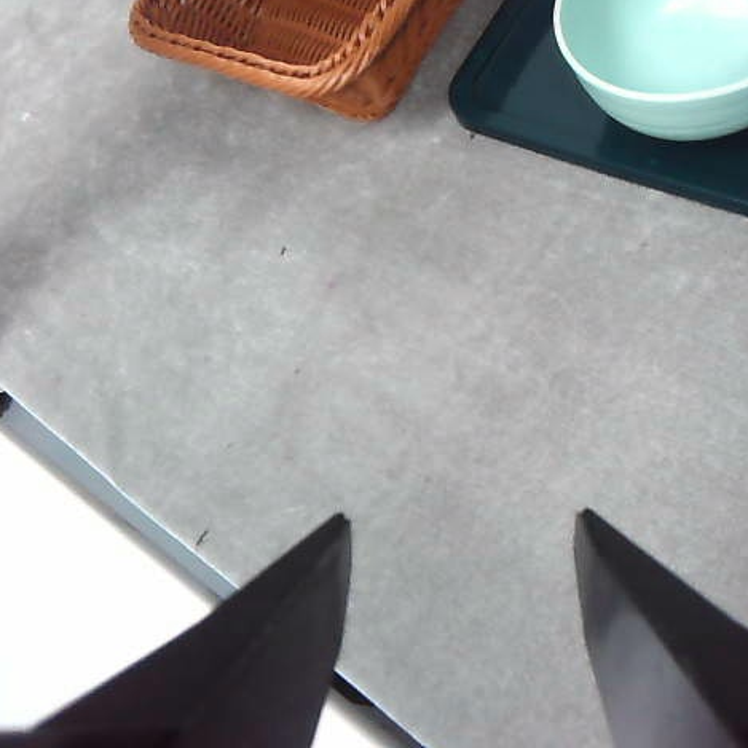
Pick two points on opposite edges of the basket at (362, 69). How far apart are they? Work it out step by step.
Actual size: about 16.5 cm
Edge pixels: (147, 51), (428, 51)
Apparent size = 428 - 147 = 281 px
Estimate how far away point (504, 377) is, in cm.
32.4
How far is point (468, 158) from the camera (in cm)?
38.2
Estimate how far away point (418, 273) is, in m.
0.363
